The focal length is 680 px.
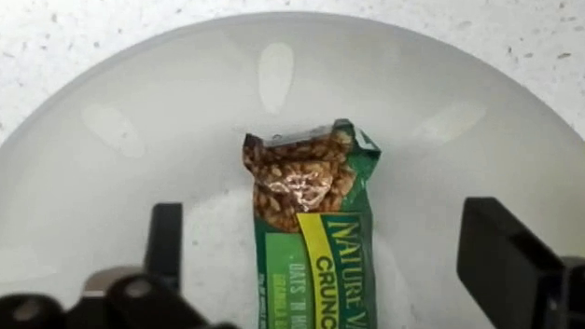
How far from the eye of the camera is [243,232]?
0.253 m

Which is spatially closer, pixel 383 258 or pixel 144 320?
pixel 144 320

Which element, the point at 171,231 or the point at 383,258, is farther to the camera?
the point at 383,258

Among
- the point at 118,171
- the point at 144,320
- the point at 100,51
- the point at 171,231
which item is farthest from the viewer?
the point at 100,51

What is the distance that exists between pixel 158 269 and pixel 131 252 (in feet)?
0.366

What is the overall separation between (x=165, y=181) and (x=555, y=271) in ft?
0.425

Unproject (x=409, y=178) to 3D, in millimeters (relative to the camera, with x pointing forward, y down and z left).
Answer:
(239, 5, -39)

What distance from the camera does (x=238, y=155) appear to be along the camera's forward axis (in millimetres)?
232

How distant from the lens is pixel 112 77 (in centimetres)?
19.2

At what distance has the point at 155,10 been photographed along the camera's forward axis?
0.826 ft

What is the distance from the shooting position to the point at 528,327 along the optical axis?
0.465ft

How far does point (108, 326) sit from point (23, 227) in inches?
3.74

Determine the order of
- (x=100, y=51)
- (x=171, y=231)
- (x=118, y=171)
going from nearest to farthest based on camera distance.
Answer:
(x=171, y=231) < (x=118, y=171) < (x=100, y=51)

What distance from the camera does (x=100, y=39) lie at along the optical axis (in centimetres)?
25.0

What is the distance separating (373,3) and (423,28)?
0.069 feet

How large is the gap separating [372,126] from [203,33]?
64 mm

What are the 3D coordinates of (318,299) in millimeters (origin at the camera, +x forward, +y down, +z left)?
(211, 41, -7)

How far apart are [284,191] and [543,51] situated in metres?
0.122

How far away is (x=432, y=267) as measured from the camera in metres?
0.253

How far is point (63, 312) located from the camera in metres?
0.115

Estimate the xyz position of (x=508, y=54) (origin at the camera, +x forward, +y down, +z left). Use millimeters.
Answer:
(271, -41, -80)

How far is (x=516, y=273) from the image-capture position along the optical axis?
0.145 metres

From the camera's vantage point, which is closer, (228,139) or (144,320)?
(144,320)
